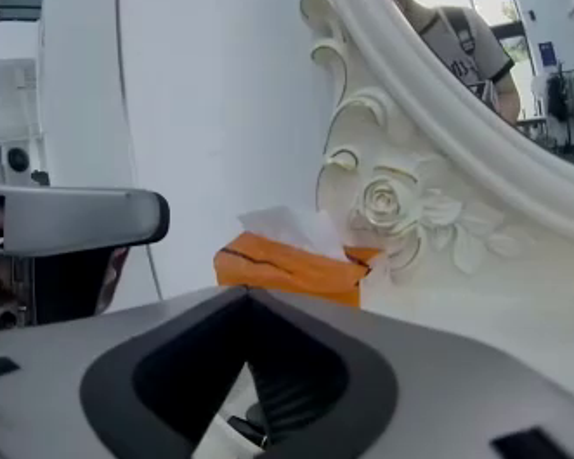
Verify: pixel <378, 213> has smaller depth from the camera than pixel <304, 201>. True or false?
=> True.
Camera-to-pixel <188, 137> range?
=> About 49.4 cm.
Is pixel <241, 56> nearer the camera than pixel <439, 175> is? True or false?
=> False.
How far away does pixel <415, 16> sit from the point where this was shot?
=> About 16.9 cm.
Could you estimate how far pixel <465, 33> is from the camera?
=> About 16.2 cm.
